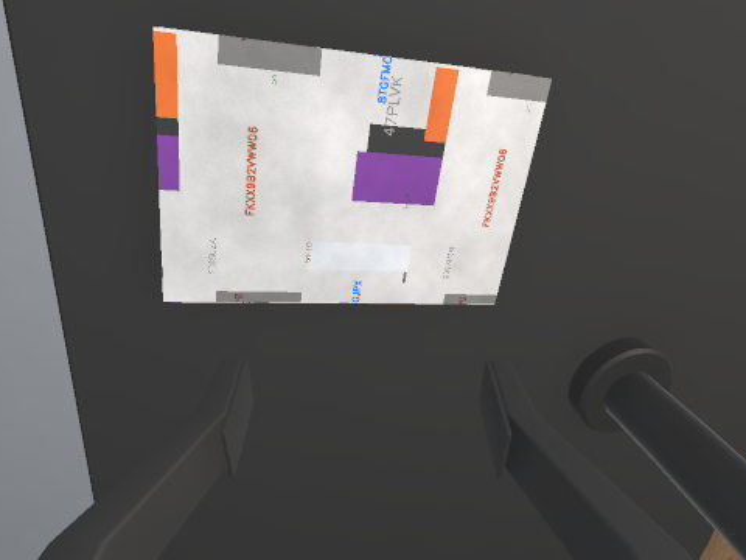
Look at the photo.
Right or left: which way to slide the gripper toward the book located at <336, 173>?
left
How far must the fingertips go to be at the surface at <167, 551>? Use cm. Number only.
40.1
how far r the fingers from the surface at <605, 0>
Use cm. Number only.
31.2
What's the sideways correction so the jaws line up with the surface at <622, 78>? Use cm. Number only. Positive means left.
-17.0
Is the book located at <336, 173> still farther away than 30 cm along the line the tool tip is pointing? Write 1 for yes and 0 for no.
0
